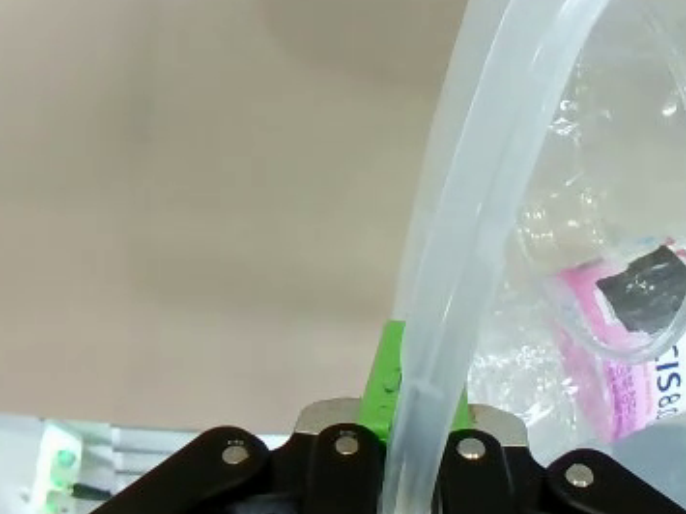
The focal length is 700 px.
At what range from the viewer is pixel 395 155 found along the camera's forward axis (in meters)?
0.322

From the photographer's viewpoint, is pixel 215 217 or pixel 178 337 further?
pixel 178 337

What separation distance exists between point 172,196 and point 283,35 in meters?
0.090

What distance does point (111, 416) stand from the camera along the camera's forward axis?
0.383m

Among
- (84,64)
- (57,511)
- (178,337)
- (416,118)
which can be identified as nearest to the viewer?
(84,64)

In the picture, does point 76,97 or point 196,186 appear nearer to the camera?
point 76,97

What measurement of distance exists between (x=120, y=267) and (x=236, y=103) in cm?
10.2

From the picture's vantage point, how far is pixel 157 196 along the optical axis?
1.041 feet

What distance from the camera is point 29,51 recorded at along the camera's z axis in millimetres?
274

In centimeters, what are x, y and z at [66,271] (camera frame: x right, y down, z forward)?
(-13.8, 0.9, 33.2)

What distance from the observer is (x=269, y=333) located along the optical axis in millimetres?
365

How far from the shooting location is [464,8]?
289mm

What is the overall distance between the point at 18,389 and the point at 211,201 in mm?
167

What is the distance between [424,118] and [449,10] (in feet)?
0.169

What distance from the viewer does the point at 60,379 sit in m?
0.366

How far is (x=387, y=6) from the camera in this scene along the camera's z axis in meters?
0.285

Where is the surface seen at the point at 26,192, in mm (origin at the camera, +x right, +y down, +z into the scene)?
(-150, -28, 308)
